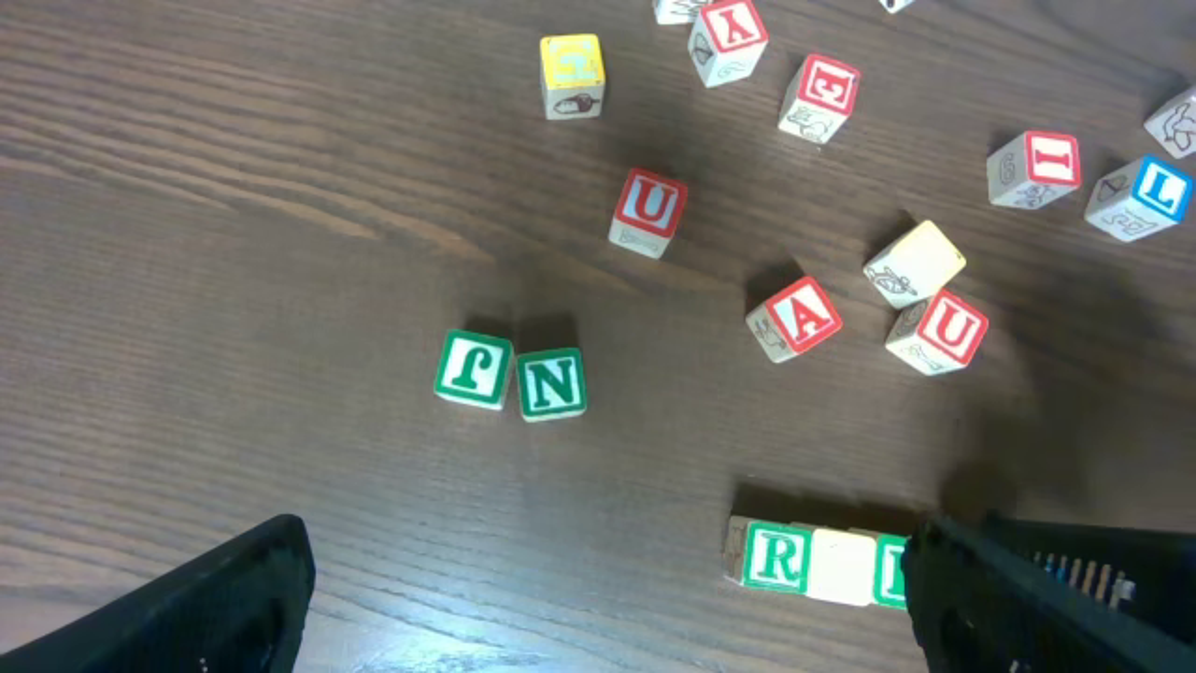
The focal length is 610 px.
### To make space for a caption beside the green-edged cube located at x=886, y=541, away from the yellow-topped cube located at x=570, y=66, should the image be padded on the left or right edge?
right

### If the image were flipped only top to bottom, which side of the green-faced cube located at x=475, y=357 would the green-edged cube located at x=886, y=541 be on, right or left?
right

